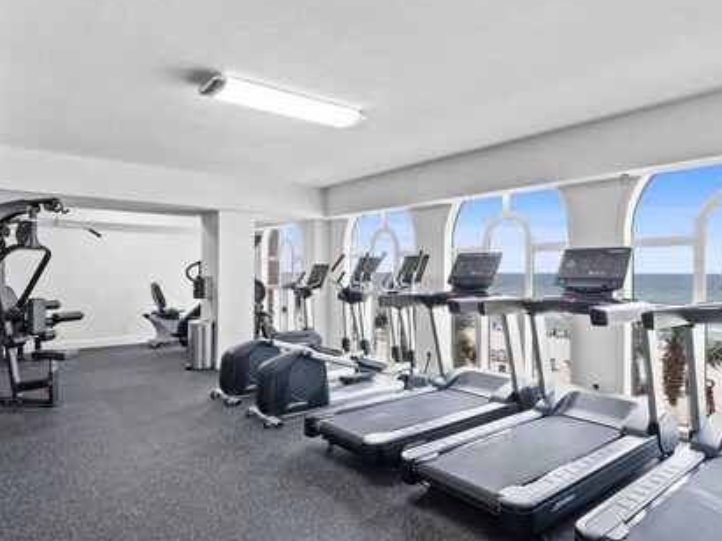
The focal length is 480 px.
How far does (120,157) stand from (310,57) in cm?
352

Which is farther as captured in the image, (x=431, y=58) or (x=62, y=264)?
(x=62, y=264)

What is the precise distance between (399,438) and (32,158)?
486 centimetres

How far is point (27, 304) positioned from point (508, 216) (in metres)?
5.35

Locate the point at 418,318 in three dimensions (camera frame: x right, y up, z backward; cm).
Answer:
(78, -66, -649)

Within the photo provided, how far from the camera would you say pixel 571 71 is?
3.29 meters

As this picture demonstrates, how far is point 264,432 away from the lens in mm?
4135

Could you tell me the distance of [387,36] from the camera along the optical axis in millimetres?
2797

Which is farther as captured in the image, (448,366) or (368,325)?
(368,325)

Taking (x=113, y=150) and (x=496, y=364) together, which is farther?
(x=496, y=364)

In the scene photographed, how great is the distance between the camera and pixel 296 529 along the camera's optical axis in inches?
101

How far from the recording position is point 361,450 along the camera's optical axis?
334 cm

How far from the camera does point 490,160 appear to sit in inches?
208

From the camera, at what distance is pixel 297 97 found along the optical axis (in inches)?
143

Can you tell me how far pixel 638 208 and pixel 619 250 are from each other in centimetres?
119

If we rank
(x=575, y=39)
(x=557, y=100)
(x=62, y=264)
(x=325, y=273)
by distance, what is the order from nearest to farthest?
(x=575, y=39) → (x=557, y=100) → (x=325, y=273) → (x=62, y=264)

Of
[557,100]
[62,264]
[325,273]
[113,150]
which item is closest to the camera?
[557,100]

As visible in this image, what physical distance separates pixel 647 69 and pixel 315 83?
2.24 metres

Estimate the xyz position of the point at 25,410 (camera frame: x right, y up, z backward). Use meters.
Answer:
(-3.34, -1.40, -4.79)

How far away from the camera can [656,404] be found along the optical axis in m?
3.36

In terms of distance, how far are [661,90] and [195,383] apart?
559 centimetres

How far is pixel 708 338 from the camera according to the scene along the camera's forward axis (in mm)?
4294

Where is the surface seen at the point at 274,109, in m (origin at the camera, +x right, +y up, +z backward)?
(-0.67, 1.24, -3.79)
